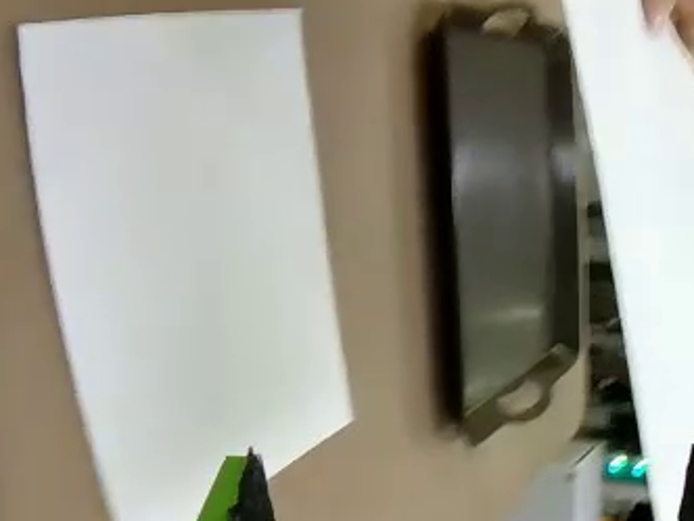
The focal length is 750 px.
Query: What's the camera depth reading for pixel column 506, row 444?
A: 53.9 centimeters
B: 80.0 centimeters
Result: B
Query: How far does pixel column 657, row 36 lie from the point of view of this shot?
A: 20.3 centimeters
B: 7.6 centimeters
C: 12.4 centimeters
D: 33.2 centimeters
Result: D
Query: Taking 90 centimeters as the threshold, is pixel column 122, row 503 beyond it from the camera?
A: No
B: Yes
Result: A
